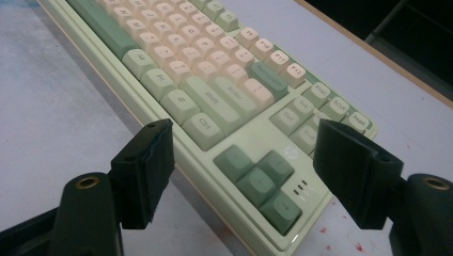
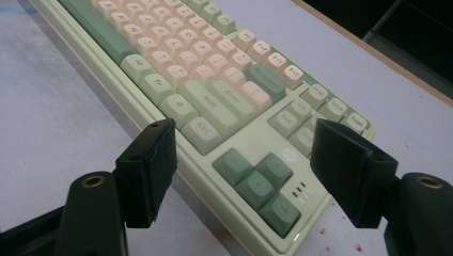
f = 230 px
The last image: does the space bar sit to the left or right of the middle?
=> left
